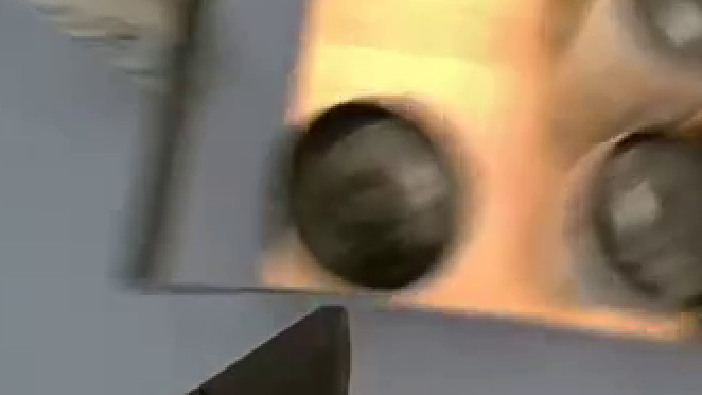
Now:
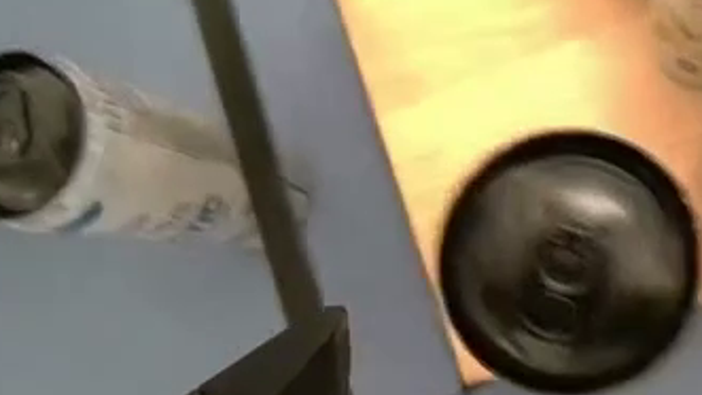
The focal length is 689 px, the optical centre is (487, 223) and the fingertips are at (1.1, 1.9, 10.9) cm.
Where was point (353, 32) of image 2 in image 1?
out of view
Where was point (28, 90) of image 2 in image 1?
out of view
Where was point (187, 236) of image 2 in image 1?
[100, 46]
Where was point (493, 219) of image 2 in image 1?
[347, 147]
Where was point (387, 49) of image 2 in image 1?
out of view
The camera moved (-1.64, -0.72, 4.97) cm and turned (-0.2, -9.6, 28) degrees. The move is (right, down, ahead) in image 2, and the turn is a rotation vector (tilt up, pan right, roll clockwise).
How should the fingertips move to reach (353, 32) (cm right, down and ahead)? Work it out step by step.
In image 1: out of view, so can't triangulate
Estimated depth: about 31.3 cm
Right of the camera = (x - centre x) * depth / focal length = (353 - 487) * 31.3 / 689 = -6.1 cm
Down from the camera = (y - centre y) * depth / focal length = (32 - 223) * 31.3 / 689 = -8.7 cm
From the fingertips = (right, down, depth) - fingertips = (-6.1, -8.7, 31.3) - (1.1, 1.9, 10.9) = (-7.2, -10.6, 20.4) cm
If I closed now, would that point be between the fingertips? no
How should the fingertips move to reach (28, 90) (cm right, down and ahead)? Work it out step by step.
In image 1: out of view, so can't triangulate
Estimated depth: about 21.6 cm
Right of the camera: about -14.6 cm
Down from the camera: about -4.2 cm
From the fingertips = (right, down, depth) - fingertips = (-14.6, -4.2, 21.6) - (1.1, 1.9, 10.9) = (-15.7, -6.1, 10.7) cm
If I closed now, would that point be between the fingertips? no
